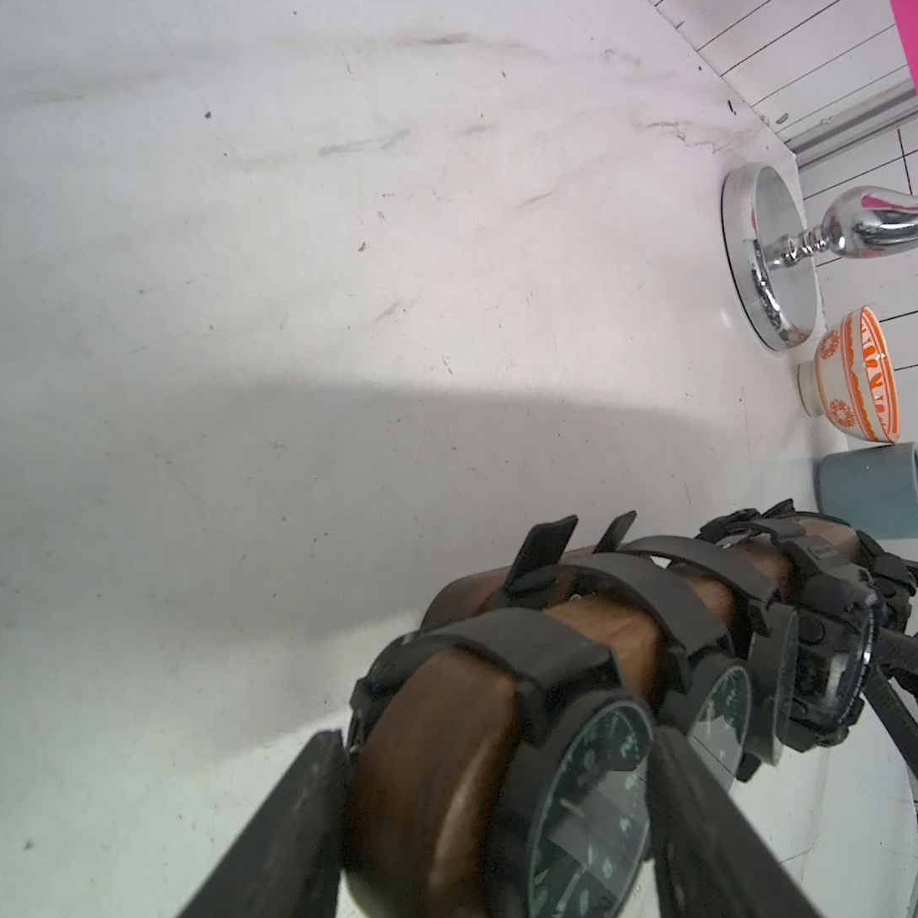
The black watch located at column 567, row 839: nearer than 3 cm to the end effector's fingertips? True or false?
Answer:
True.
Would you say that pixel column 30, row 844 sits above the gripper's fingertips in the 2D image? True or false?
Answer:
False.
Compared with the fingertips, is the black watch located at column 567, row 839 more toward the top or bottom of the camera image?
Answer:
Bottom.
